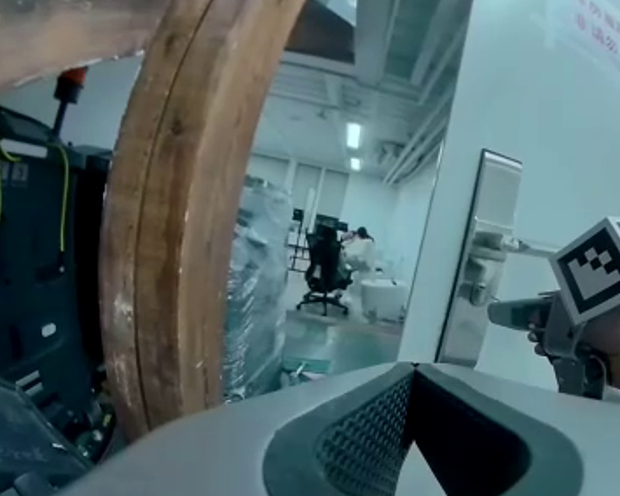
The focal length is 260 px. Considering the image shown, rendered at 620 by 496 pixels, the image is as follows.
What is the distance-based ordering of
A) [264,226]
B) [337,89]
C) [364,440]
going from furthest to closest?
[337,89], [264,226], [364,440]

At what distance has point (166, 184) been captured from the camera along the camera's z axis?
339 millimetres

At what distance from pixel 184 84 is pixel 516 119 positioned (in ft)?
1.52

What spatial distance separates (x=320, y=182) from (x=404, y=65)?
1.83 metres

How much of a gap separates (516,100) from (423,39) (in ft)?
6.67

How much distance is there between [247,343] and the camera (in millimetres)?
1003

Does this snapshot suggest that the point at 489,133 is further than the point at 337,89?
No

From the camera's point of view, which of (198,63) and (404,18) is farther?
(404,18)

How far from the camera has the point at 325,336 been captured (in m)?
2.36

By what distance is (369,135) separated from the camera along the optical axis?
3.36 metres

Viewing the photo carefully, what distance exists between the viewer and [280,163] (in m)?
3.58

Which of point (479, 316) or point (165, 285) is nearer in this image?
point (479, 316)

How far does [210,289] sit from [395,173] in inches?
127.62

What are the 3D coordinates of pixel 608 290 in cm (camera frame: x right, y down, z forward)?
(19.9, 3.5, 10.4)

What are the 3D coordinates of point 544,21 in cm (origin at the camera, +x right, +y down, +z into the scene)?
(35.6, -40.2, 23.9)

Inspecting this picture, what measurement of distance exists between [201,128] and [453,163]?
0.33m

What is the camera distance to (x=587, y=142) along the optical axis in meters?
0.25

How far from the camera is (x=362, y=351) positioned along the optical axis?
217.7 cm

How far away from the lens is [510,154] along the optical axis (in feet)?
0.93

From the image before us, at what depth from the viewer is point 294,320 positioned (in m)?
2.57

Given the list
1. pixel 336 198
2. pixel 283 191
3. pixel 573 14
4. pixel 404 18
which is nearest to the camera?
pixel 573 14

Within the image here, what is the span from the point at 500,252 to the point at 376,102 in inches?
116.31

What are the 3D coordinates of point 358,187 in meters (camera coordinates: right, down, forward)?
(0.613, -0.796, 3.405)
